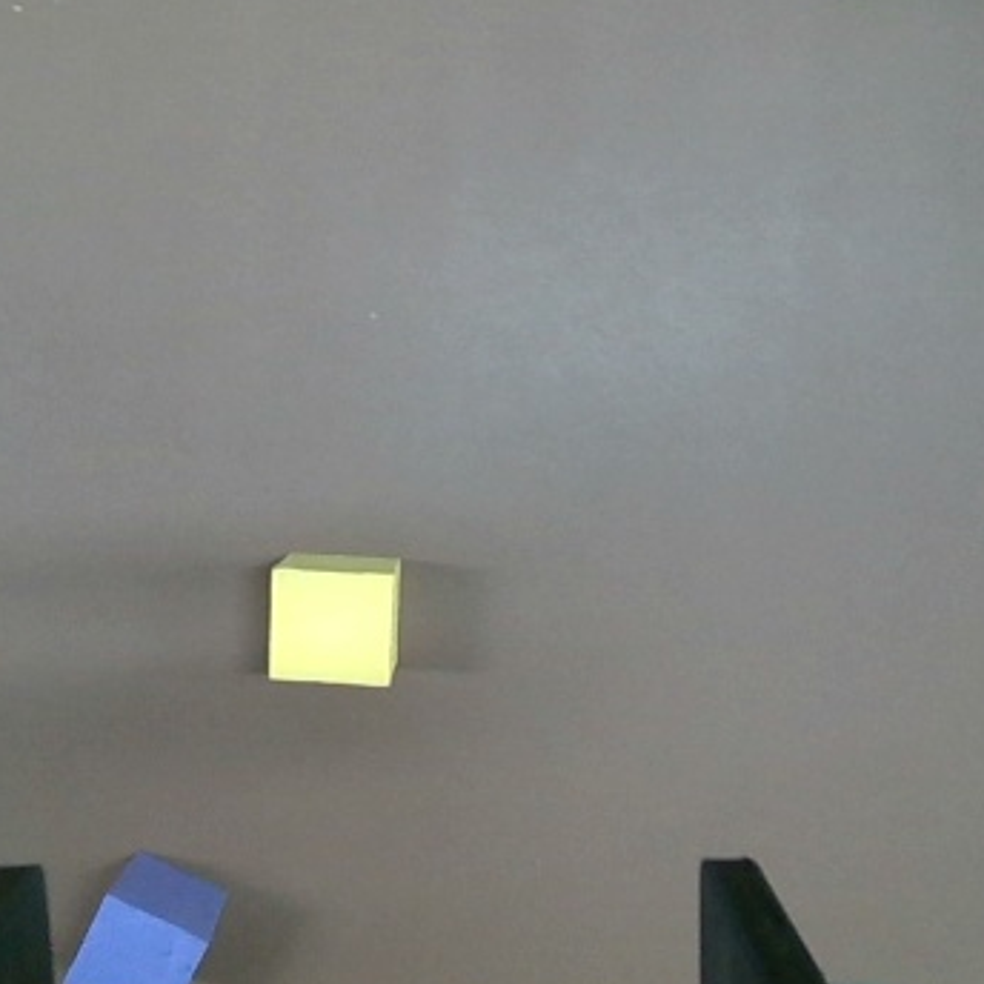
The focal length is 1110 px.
required lateral move for the yellow cube located at (333, 599): Left
the yellow cube located at (333, 599) axial distance ahead of gripper: 0.405 m
